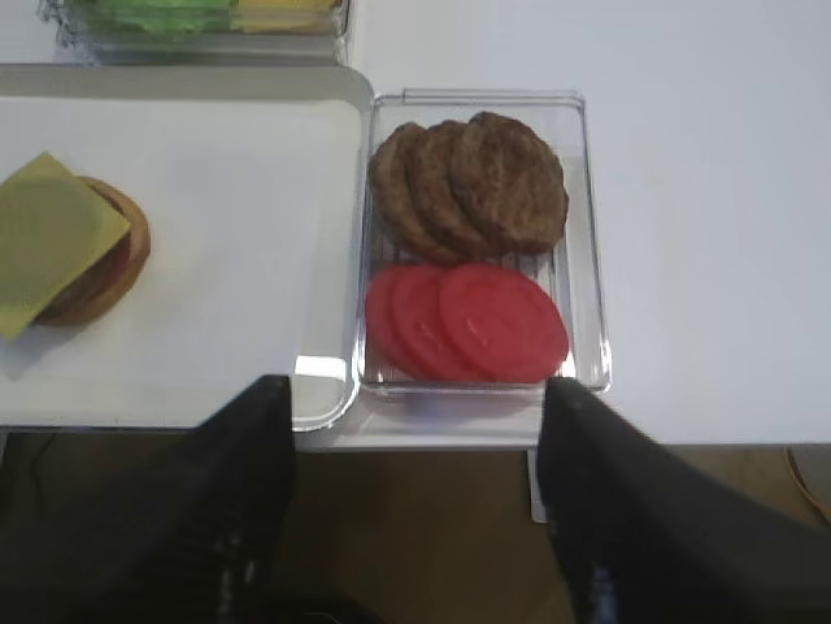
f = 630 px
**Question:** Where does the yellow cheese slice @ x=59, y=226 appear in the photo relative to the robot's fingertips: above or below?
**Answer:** In the photo, the yellow cheese slice @ x=59, y=226 is above the robot's fingertips.

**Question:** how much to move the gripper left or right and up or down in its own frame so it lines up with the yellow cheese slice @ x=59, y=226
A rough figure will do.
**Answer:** Move 0.21 metres left and 0.03 metres down.

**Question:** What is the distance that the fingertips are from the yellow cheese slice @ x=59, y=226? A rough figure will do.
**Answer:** About 0.33 metres straight-line.

